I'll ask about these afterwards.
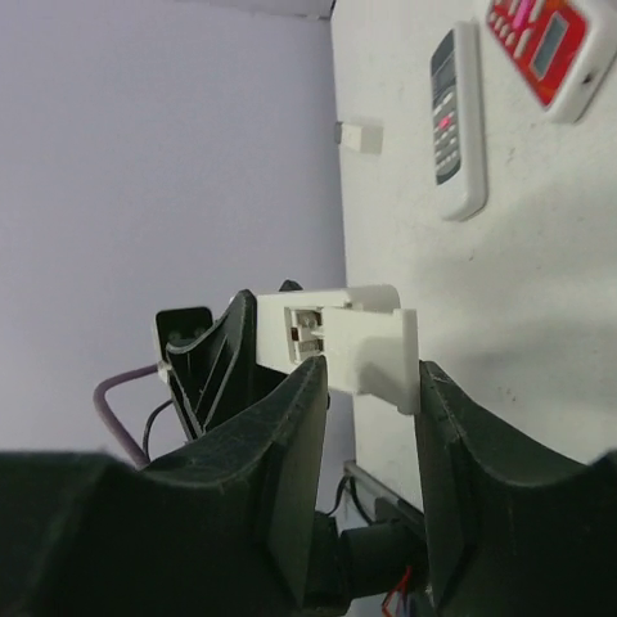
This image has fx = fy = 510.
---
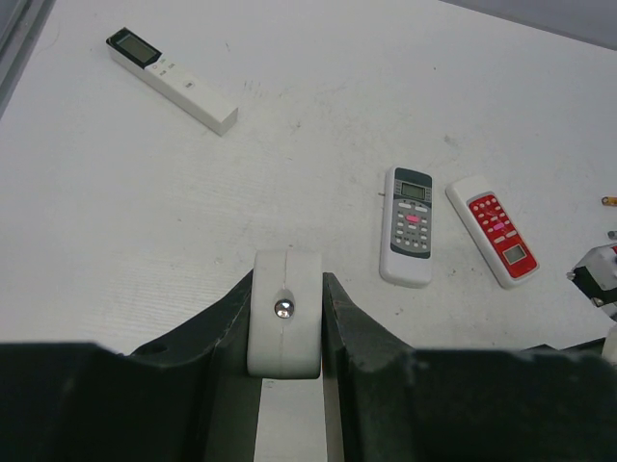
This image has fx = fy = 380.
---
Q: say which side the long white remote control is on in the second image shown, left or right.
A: left
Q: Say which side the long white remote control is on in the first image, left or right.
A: right
